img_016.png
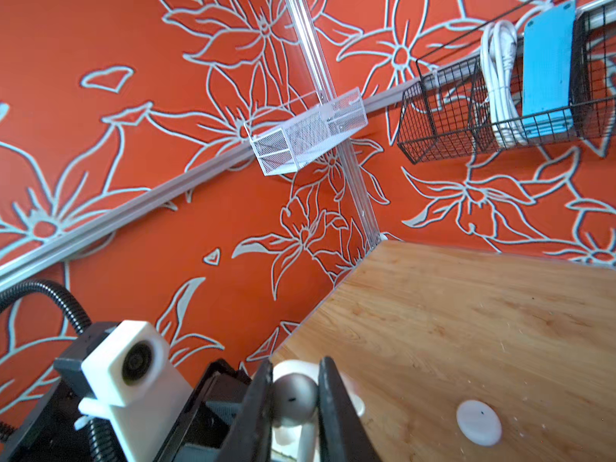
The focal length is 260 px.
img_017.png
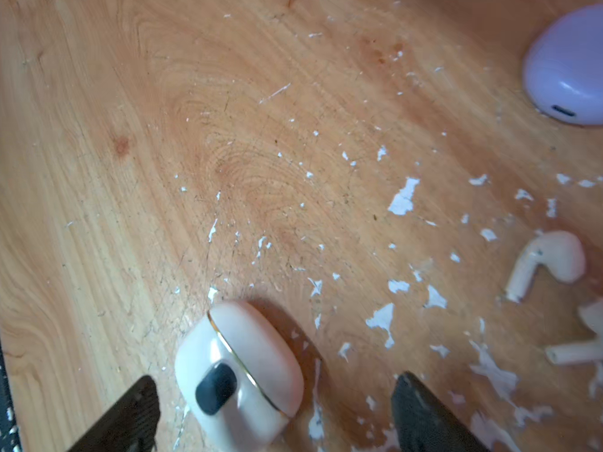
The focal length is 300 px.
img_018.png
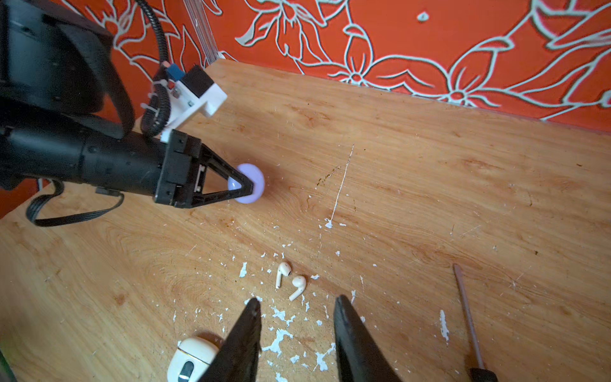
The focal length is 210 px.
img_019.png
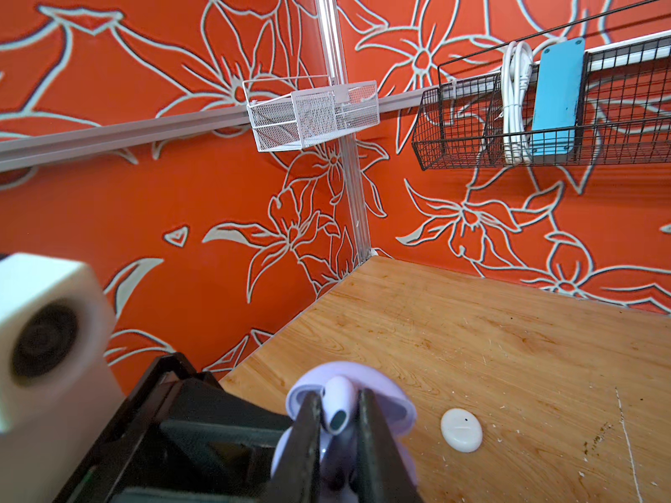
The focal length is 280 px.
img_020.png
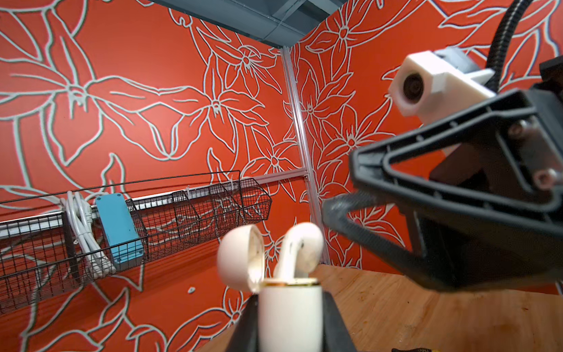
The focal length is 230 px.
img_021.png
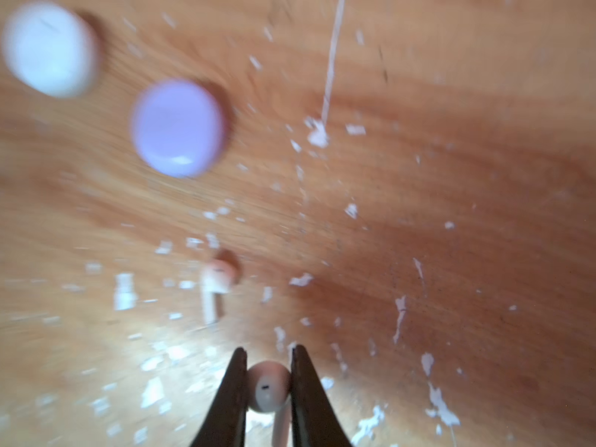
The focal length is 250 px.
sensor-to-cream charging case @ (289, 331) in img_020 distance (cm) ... 6.7
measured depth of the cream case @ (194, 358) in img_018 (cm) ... 23.3
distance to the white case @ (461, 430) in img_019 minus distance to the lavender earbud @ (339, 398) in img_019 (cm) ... 27.2
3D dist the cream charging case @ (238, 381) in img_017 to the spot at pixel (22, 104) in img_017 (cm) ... 26.1
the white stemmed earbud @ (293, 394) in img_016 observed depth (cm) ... 7.8
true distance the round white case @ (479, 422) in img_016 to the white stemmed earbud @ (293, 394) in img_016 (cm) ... 40.5
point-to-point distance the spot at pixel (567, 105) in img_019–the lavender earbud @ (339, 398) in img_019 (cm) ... 48.9
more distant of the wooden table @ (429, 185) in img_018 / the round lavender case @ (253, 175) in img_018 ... wooden table
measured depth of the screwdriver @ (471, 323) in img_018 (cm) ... 24.2
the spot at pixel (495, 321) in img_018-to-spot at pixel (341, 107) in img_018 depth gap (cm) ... 25.5
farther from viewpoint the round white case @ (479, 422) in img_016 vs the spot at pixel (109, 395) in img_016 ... round white case @ (479, 422) in img_016
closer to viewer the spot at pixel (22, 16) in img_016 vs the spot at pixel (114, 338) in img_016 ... spot at pixel (114, 338) in img_016
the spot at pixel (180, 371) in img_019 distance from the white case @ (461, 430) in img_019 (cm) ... 35.5
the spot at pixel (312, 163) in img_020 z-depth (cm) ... 105.6
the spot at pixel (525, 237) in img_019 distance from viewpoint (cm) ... 59.6
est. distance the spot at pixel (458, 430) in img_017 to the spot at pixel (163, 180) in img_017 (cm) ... 17.2
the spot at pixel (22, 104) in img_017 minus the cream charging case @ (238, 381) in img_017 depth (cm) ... 9.7
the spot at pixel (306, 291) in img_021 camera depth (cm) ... 13.8
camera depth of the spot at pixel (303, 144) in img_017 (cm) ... 16.5
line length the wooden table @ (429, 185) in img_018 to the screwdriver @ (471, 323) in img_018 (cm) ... 18.7
